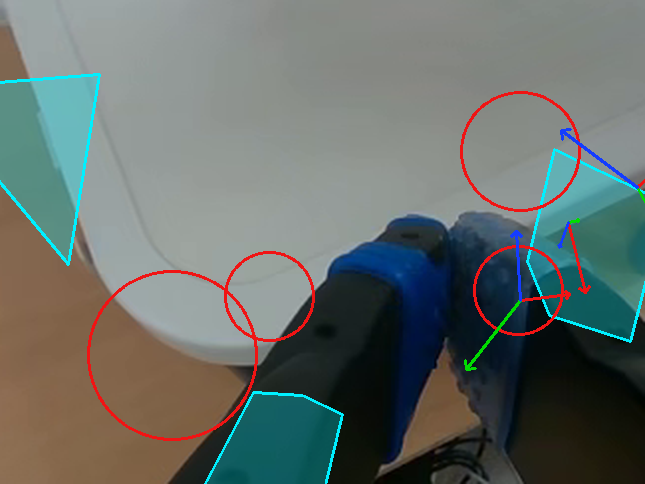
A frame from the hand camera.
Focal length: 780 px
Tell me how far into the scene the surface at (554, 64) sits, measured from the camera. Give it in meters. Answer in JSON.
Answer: {"value_m": 0.297}
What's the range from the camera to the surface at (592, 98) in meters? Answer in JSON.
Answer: {"value_m": 0.290}
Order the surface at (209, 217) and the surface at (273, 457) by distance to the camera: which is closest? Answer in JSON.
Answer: {"value": "surface at (273, 457)"}
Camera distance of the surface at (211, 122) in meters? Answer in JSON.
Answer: {"value_m": 0.305}
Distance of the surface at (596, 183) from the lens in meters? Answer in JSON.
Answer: {"value_m": 0.278}
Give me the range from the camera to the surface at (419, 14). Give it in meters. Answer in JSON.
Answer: {"value_m": 0.313}
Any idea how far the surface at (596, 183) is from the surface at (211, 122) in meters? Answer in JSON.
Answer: {"value_m": 0.147}
